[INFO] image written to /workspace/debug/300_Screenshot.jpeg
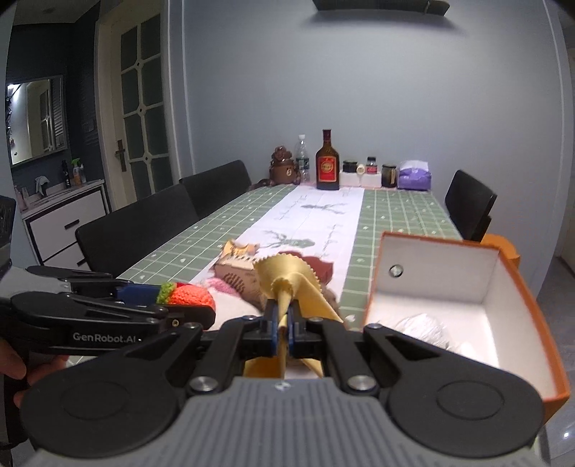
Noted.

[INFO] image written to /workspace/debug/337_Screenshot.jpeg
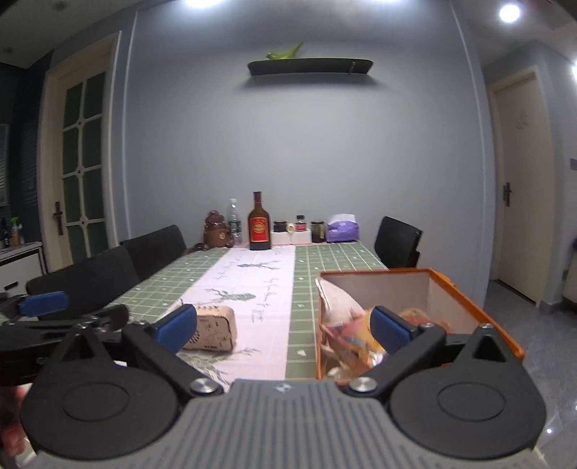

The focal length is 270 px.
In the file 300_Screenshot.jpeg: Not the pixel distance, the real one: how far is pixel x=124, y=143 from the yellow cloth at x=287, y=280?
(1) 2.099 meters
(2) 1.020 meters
1
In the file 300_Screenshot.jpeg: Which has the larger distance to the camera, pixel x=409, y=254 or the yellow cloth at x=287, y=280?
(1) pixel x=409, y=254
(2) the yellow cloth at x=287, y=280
1
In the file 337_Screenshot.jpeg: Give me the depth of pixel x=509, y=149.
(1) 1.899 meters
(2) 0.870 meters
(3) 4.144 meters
1
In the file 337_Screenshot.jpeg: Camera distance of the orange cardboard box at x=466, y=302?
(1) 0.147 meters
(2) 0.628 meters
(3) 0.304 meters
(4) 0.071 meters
3
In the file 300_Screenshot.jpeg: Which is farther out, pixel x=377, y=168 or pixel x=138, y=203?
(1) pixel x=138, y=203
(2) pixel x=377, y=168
2
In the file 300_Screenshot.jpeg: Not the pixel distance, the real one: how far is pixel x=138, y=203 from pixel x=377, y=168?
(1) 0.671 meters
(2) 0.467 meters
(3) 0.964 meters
3
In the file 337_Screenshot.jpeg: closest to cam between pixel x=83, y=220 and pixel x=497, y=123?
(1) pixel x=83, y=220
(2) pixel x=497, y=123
1
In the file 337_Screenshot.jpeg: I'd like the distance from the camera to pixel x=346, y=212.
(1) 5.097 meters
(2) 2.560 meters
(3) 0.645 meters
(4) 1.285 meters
4
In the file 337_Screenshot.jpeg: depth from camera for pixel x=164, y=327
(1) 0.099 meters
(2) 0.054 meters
1
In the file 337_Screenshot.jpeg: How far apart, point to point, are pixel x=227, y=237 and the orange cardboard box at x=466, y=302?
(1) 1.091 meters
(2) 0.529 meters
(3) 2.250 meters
1
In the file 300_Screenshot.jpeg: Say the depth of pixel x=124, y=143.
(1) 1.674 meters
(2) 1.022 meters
1
